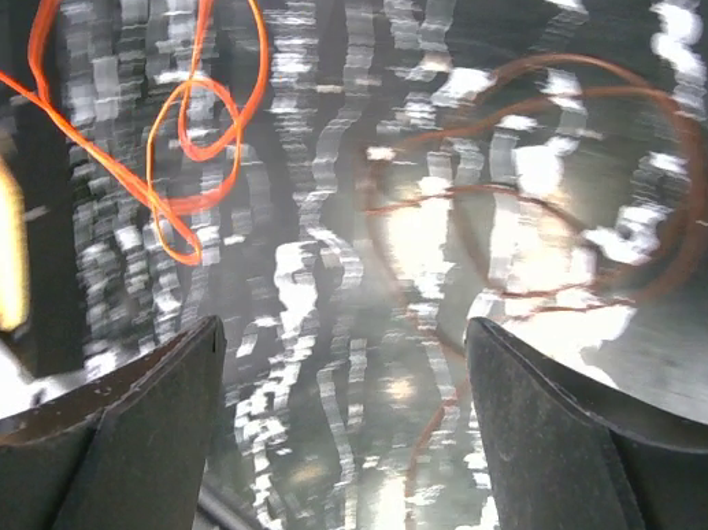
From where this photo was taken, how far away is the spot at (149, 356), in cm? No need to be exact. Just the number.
11
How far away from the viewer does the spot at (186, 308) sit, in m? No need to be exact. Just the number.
0.41
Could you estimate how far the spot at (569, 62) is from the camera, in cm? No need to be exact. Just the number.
19
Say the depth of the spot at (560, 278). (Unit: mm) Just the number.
208
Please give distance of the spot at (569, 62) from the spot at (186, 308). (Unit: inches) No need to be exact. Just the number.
12
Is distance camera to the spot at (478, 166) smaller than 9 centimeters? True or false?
False.
